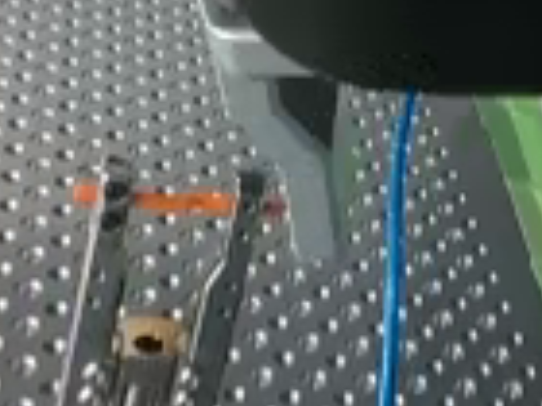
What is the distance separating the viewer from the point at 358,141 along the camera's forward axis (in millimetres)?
583

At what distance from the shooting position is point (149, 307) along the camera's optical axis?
45.2cm

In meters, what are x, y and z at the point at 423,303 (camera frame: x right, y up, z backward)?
(0.063, -0.042, -0.486)

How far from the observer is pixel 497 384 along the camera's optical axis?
45.3 centimetres

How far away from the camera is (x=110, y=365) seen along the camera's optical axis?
253 millimetres

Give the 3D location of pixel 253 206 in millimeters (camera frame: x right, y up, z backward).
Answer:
(-3, -1, -234)

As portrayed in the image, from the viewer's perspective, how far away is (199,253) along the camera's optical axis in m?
0.48

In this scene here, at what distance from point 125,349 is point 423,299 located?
253 millimetres

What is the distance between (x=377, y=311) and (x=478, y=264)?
0.07 m

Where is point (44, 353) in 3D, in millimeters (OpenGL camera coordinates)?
(-76, -52, -422)

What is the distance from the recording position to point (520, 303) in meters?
0.50

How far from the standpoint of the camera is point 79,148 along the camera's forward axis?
1.733ft

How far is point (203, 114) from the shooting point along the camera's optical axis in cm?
57.4

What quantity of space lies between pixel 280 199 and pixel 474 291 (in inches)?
3.72

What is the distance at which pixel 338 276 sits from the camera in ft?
1.61
